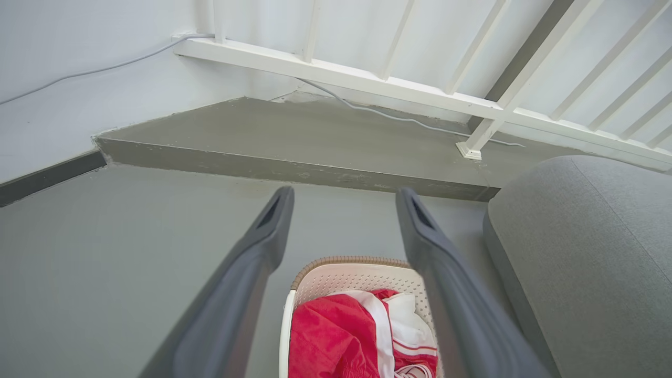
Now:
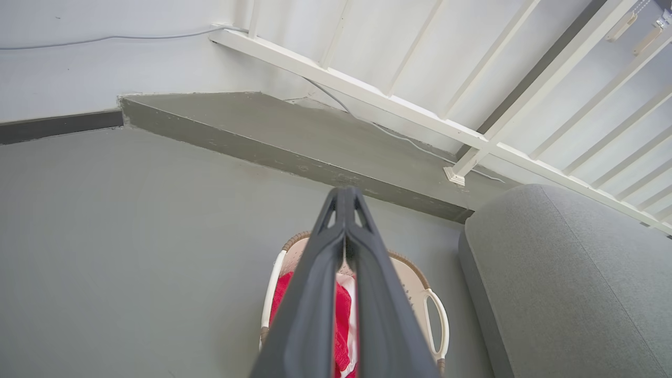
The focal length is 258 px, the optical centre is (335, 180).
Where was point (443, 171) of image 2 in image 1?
[456, 147]
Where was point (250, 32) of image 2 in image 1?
[216, 37]
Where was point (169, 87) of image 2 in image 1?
[145, 114]
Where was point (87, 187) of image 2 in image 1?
[80, 243]
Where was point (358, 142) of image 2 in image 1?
[359, 132]
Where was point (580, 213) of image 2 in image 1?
[621, 188]
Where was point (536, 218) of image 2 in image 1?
[571, 199]
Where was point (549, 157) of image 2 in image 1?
[572, 114]
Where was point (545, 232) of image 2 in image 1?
[583, 216]
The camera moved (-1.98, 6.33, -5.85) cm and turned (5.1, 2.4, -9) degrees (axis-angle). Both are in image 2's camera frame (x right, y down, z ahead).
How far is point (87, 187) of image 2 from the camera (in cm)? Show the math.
Same point in image 1: (80, 243)
Lens distortion: too large to triangulate
Depth by eye: about 47.2 cm
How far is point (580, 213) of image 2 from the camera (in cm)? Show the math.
Same point in image 1: (621, 188)
Lens distortion: too large to triangulate
Depth by eye: about 49.9 cm
